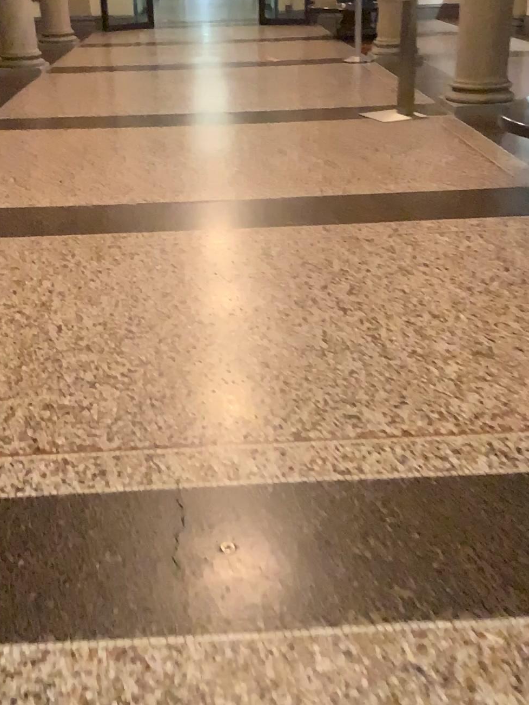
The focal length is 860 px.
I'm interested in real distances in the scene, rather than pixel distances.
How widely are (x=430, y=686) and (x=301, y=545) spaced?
0.46 meters

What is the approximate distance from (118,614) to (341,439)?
832 mm

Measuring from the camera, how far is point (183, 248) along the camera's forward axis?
384 centimetres

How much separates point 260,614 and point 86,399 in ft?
3.47

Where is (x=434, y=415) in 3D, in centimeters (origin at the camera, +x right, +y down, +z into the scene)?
(49, 18, 249)

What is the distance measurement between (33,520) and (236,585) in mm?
546

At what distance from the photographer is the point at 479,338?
9.64 feet

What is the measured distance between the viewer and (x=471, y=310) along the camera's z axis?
316 centimetres

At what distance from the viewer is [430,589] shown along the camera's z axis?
184cm

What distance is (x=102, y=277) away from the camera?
11.6ft

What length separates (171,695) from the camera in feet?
5.23

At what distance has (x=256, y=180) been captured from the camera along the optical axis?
15.8ft

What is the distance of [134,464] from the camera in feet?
7.51

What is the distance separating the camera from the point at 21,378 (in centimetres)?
274

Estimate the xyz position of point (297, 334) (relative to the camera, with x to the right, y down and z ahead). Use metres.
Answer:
(0.11, -0.06, 2.99)

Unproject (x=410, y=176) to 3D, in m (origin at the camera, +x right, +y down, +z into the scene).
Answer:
(0.82, -0.99, 4.84)
